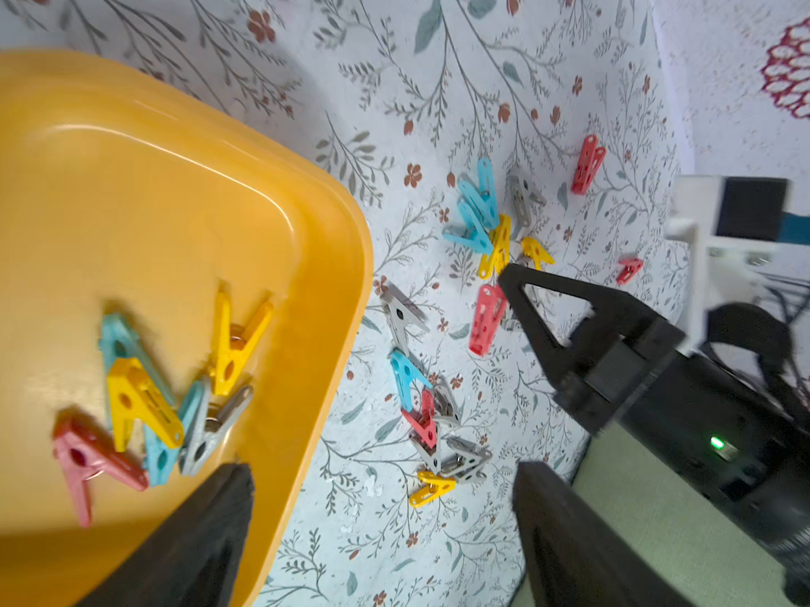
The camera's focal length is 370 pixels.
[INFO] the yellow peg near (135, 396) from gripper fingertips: 5.5 inches
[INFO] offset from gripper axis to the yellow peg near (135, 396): left by 4.6 inches, down by 1.4 inches
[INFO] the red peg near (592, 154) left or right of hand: right
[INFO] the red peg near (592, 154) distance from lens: 15.4 inches
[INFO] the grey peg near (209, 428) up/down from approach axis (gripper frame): down by 3.3 inches
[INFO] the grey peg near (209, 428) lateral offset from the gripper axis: left by 4.1 inches
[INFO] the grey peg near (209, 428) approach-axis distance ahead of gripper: 3.6 inches
